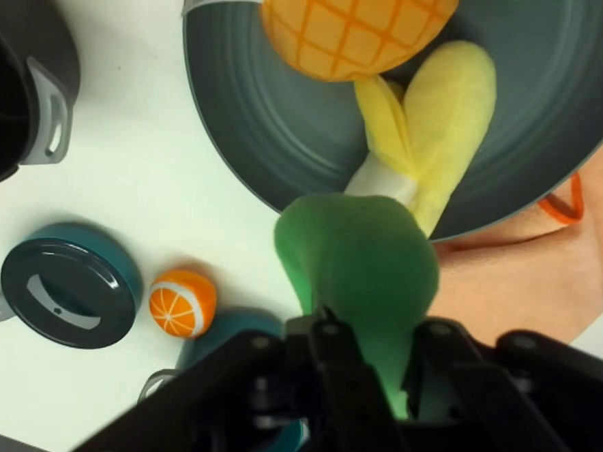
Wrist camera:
camera range to the green fruit (millimetres): 154
the cut orange width estimate (millimetres): 53
straight-line distance the small pan at pixel (60, 300) to the green fruit at pixel (357, 265) (millimetres): 317
